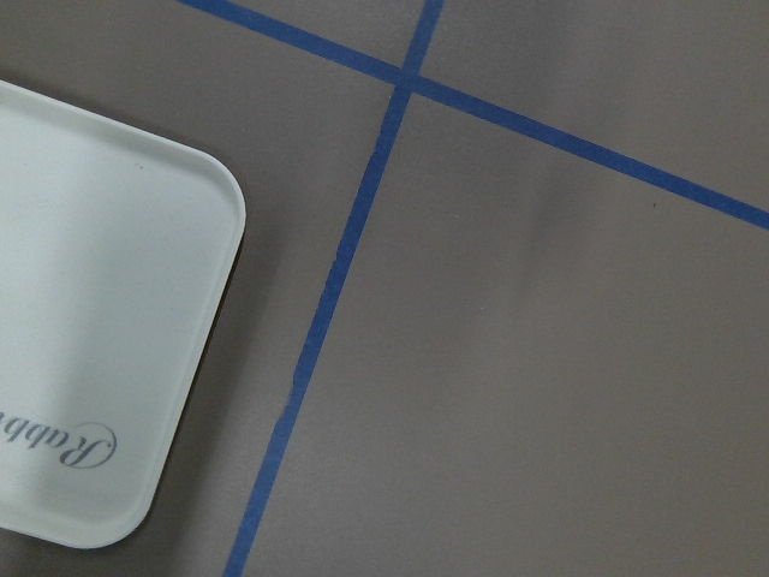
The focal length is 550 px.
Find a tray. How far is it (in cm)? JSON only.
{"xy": [124, 221], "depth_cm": 30.3}
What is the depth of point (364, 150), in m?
0.318
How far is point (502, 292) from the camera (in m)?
0.328
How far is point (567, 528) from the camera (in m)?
0.338
